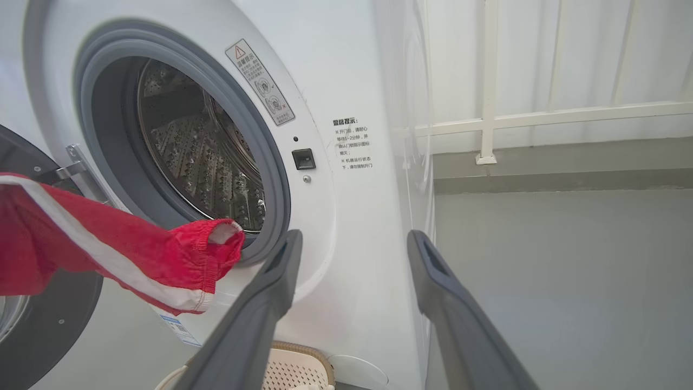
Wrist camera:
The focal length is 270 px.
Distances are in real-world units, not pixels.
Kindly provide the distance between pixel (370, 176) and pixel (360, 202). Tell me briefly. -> approx 3.1 centimetres
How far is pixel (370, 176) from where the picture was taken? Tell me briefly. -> 24.7 centimetres from the camera.
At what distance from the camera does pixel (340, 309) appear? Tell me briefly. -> Depth: 35.9 centimetres.
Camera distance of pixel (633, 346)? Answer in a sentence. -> That's 44.2 centimetres.
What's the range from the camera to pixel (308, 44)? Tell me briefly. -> Looks like 20.5 centimetres.
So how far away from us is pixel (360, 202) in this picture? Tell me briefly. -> Roughly 26.4 centimetres.
